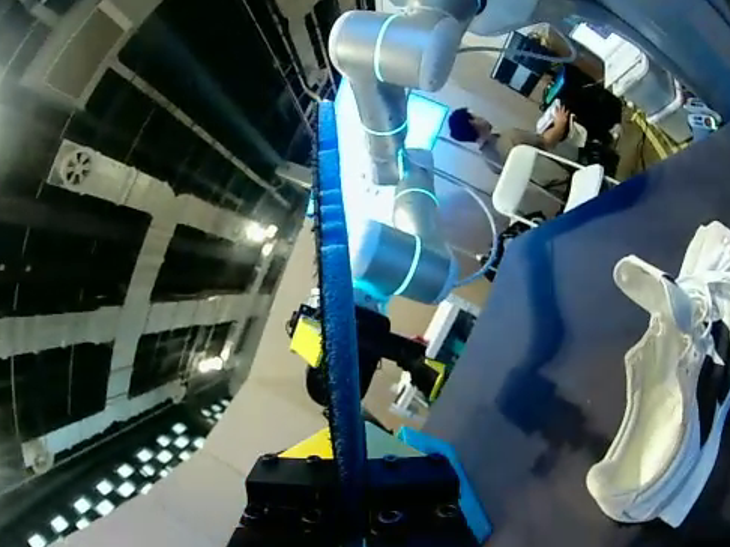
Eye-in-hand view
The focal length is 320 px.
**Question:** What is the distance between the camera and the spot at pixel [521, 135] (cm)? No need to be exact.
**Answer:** about 157 cm

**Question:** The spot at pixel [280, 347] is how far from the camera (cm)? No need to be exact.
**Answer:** about 259 cm

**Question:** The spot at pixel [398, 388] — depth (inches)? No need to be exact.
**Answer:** about 80 in

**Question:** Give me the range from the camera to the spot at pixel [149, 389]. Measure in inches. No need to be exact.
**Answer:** about 169 in

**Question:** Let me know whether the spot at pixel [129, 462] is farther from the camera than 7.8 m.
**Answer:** no

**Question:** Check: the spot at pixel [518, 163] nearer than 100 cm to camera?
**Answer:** no

